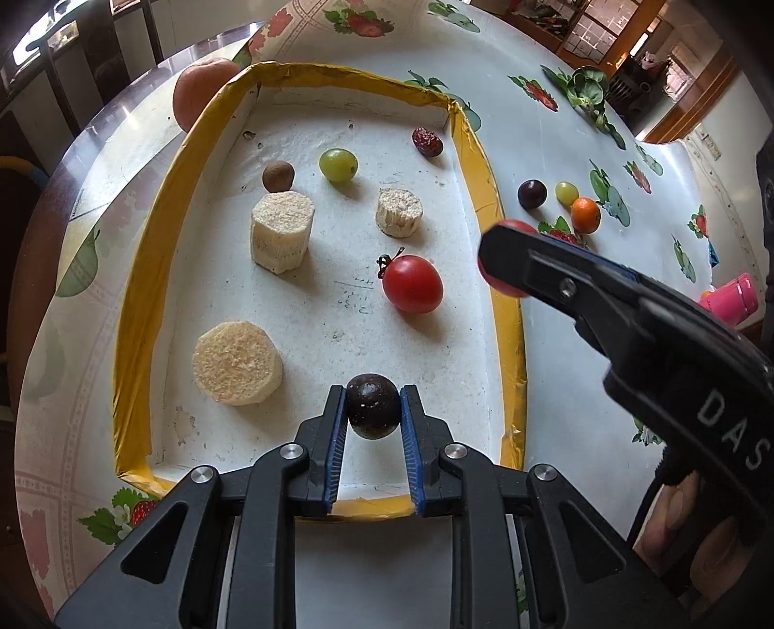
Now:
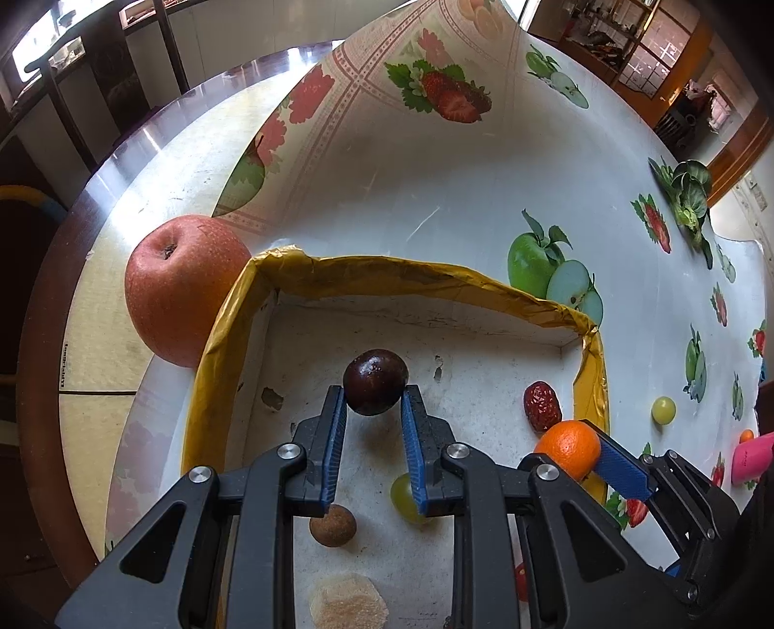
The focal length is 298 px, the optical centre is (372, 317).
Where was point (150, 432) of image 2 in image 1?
[157, 175]
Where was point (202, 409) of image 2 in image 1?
[219, 99]
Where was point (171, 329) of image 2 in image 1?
[203, 90]
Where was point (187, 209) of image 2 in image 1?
hidden
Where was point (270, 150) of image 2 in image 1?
[255, 49]
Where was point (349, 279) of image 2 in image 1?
[297, 76]
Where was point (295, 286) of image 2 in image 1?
[270, 81]
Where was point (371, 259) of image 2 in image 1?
[308, 65]
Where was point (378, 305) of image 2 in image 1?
[313, 95]
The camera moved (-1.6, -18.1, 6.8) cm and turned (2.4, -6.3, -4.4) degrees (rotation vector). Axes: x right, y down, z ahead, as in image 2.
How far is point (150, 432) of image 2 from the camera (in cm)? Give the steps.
Match in image 1: (157, 175)
Lens distortion: too large to triangulate
Estimated depth ≈ 12.3 cm
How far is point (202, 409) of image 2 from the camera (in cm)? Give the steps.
Match in image 1: (219, 99)
Lens distortion: too large to triangulate
Estimated depth ≈ 8.9 cm
